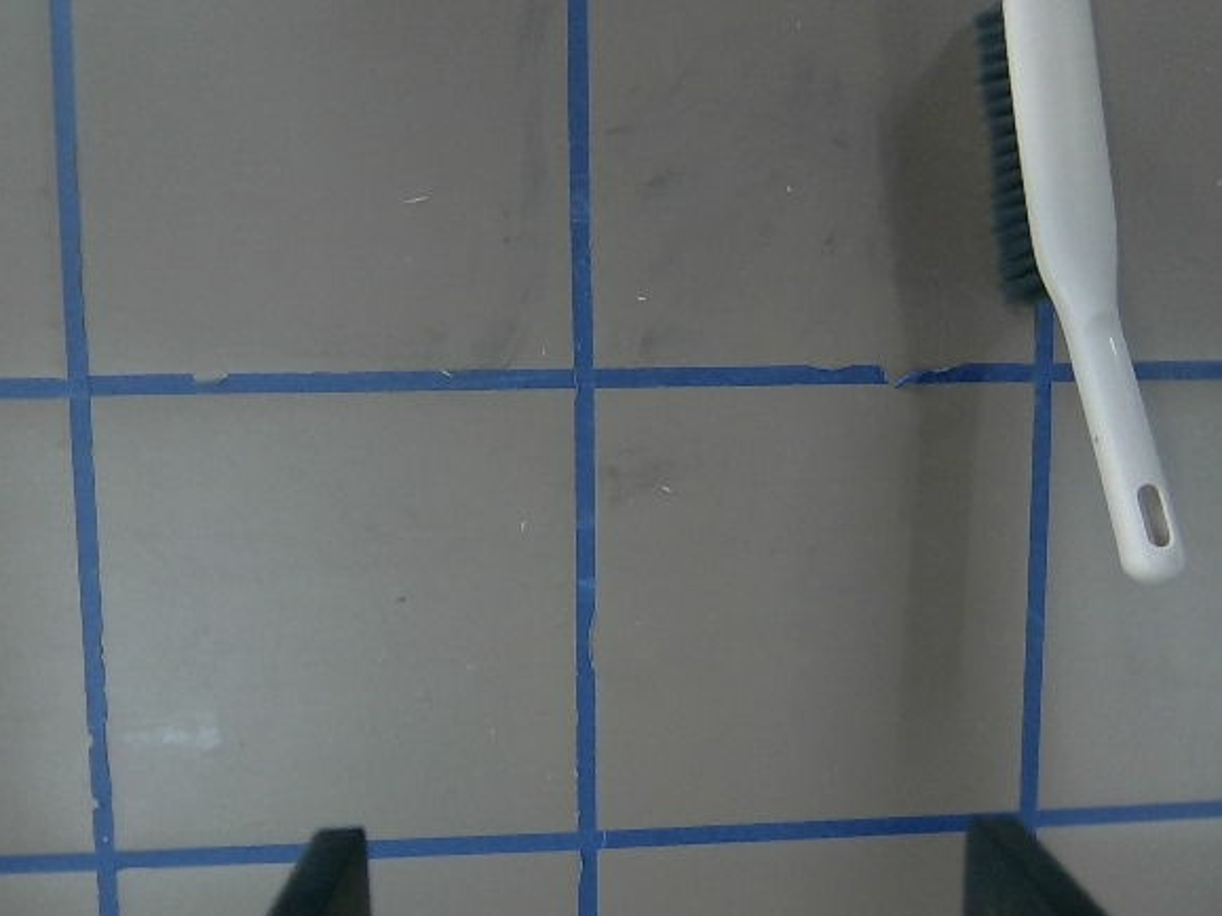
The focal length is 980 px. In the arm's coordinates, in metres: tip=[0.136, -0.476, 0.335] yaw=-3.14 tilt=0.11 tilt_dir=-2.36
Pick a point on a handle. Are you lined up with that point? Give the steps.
Handle: at (1144, 526)
Where the gripper would land: (567, 588)
Error right in the image ~ 0.249 m
Error up in the image ~ 0.032 m
Image right, in the arm's axes = (cos(yaw), sin(yaw)) = (cos(-3.14), sin(-3.14)) = (-1.000, -0.002)
Image up, in the arm's axes = (-sin(yaw), cos(yaw)) = (0.002, -1.000)
Move = error right * image right + error up * image up = 0.249 * (-1.000, -0.002) + 0.032 * (0.002, -1.000) = (-0.249, -0.032) m
Goal = tip + move = (0.136, -0.476) + (-0.249, -0.032) = (-0.113, -0.508) m
Length of the move = sqrt((-0.249)**2 + (-0.032)**2) = 0.251 m
Lined up (within 0.02 m)? 0.251 >= 0.02, so no
